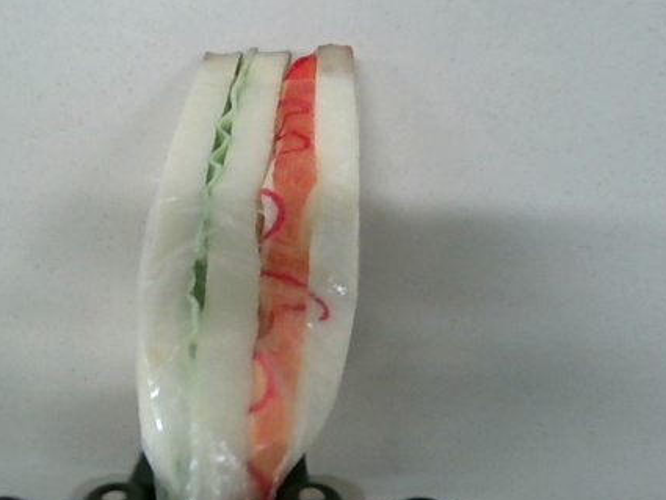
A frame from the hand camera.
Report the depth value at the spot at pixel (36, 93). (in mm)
185 millimetres or so.

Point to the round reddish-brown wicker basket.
I can't tell, because I don't see any round reddish-brown wicker basket.

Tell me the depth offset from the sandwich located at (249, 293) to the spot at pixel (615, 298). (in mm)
90 millimetres behind.

